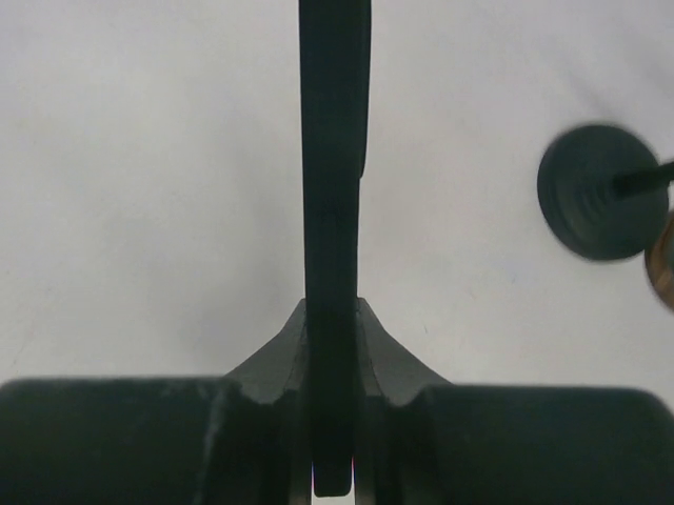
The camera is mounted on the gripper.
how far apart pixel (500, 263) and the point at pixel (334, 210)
Straight line: 24.5 cm.
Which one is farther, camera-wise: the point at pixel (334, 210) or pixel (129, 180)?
I think pixel (129, 180).
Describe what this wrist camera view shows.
The camera looks down at a plain, pale surface, with dark gripper jaws coming in from the bottom corners. A long, thin, dark object runs from the top of the view down between the jaws. On the right is a dark round object with a rod sticking out of it, next to part of something brown.
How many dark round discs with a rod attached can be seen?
There is one.
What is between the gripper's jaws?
A long, thin, dark object
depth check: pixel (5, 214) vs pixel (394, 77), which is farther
Probably pixel (394, 77).
